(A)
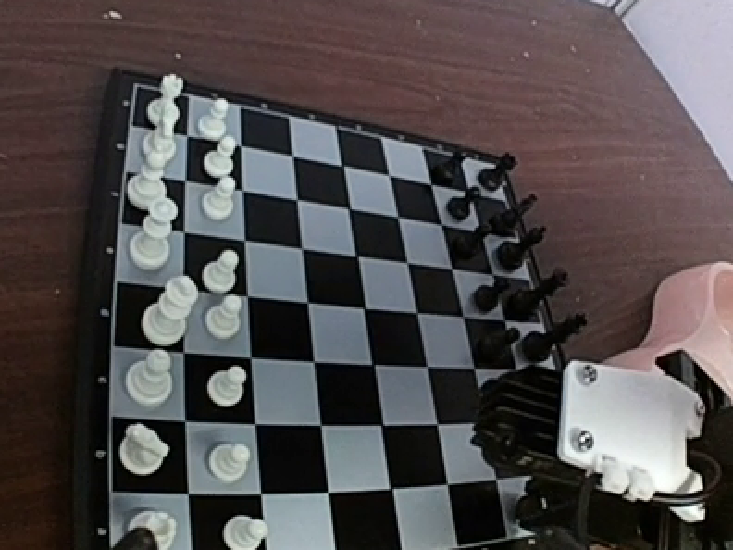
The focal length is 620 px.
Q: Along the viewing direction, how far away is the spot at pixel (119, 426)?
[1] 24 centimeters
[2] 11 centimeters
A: 1
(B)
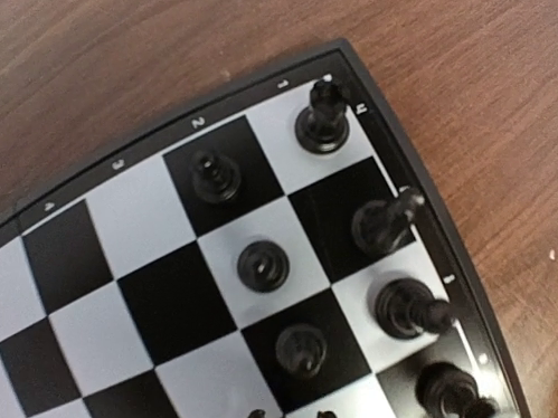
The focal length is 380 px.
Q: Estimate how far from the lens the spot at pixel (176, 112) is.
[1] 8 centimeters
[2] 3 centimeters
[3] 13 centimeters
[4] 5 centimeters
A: 3
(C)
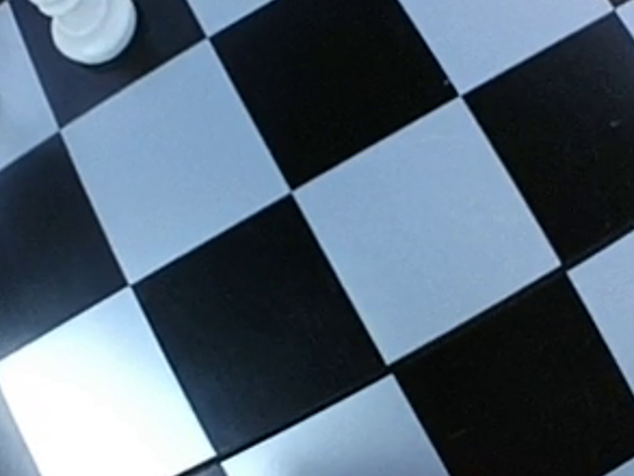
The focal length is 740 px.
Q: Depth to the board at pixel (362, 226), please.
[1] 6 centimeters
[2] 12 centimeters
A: 2
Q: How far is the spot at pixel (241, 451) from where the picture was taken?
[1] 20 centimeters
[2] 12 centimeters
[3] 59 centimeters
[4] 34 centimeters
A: 2
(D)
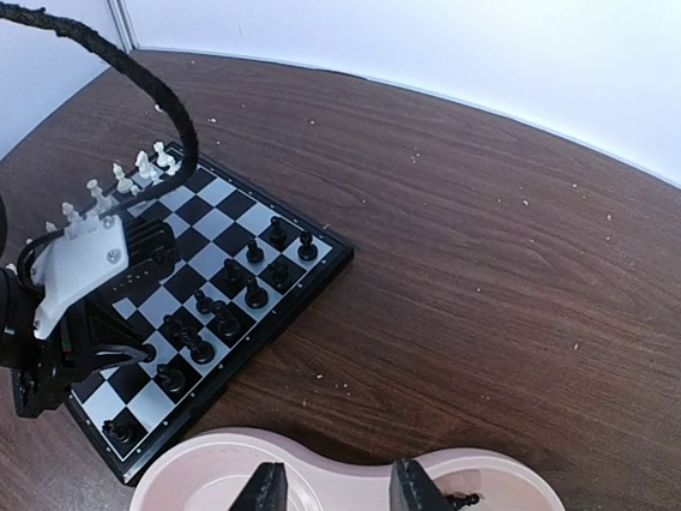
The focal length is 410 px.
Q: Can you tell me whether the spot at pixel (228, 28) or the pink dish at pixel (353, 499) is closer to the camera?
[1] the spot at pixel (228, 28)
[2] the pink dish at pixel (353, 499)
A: 2
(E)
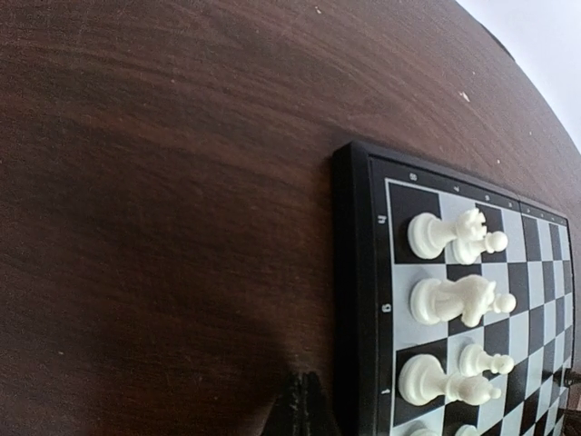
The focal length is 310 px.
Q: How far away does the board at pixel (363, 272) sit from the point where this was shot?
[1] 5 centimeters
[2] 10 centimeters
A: 2
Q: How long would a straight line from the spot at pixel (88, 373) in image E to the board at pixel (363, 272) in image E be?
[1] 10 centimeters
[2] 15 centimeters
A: 1
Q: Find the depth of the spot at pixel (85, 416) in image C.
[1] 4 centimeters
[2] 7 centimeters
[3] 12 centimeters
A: 3
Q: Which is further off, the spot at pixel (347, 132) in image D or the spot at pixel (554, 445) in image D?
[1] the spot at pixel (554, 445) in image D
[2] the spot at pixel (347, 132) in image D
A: 2
